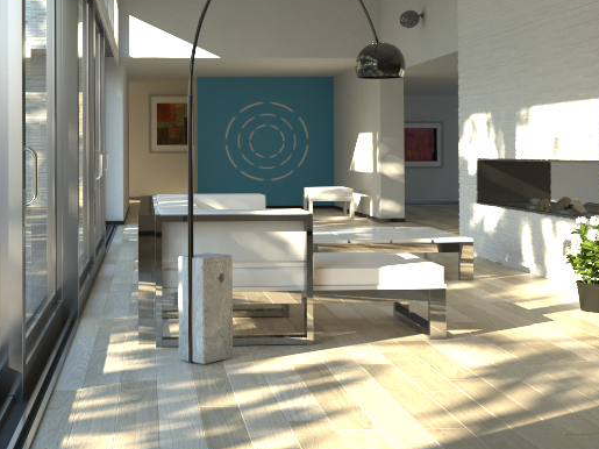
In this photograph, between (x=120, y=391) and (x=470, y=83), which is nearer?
(x=120, y=391)

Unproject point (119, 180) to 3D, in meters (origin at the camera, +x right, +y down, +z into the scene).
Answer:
(-2.36, -0.57, 13.38)

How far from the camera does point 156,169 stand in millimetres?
20645

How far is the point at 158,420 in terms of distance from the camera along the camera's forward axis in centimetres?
370

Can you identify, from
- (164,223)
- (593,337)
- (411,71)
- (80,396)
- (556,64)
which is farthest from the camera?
(411,71)

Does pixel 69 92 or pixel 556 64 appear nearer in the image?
pixel 69 92

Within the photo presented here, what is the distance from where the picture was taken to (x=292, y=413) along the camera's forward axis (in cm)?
382

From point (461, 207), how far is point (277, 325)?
453 centimetres

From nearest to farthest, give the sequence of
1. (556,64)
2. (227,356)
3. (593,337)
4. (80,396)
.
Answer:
(80,396) < (227,356) < (593,337) < (556,64)

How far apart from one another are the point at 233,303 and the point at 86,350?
0.75 meters

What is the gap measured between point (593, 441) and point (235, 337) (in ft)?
6.68

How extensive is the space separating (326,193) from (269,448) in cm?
1102

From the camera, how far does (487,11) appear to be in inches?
354

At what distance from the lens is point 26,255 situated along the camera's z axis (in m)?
4.43

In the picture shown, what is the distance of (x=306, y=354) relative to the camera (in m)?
4.92

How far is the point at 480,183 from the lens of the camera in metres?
9.45

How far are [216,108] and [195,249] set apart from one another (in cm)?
1202

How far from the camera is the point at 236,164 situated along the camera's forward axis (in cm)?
1703

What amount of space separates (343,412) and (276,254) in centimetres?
146

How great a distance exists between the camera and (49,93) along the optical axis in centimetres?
545

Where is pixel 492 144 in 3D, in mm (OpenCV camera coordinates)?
(1647, -688, 8965)

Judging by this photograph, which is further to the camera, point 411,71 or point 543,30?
point 411,71

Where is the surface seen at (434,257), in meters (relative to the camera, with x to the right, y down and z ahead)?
(1.19, 0.29, 9.37)
